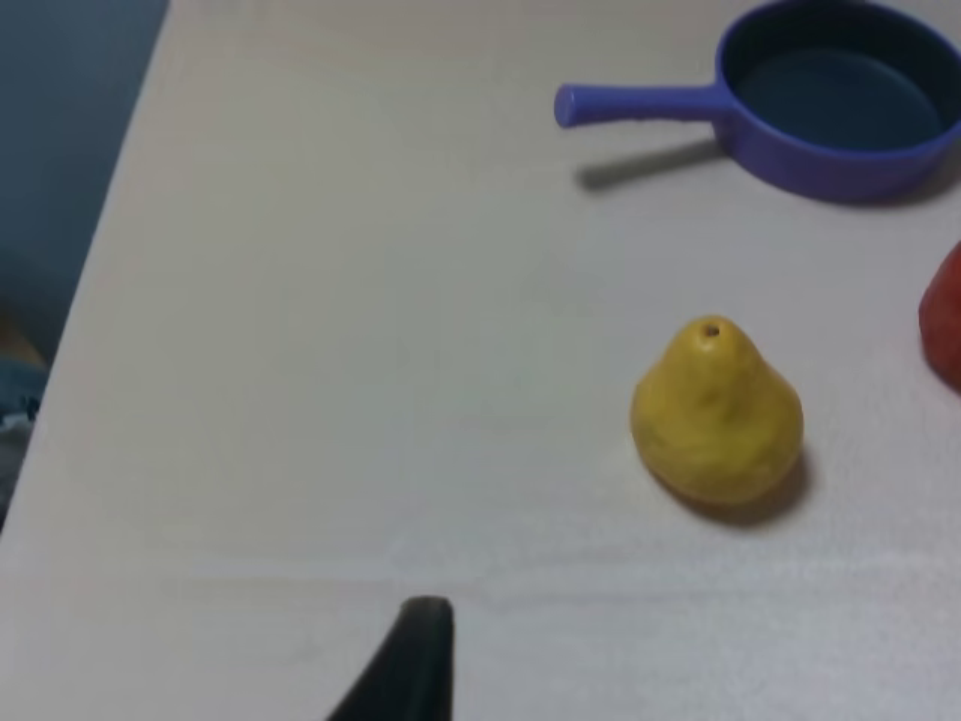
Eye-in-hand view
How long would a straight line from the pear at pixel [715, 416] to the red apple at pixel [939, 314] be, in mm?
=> 134 millimeters
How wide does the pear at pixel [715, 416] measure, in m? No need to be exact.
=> 0.07 meters
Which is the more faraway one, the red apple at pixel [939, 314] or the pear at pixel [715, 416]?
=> the red apple
